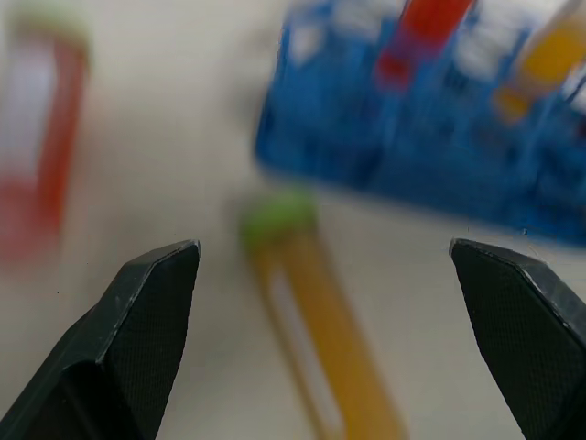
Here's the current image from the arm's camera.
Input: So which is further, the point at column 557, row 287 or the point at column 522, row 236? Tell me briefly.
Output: It's the point at column 522, row 236.
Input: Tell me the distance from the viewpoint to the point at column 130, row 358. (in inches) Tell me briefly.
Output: Close to 2.5 inches.
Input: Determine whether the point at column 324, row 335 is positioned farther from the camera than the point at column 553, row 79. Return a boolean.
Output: False
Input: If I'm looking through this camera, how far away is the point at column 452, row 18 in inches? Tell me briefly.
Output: Its depth is about 6.9 inches.
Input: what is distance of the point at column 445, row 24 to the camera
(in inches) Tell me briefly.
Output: It's about 7.0 inches away.
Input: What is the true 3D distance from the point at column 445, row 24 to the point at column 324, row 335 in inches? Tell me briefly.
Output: About 6.3 inches, straight-line.
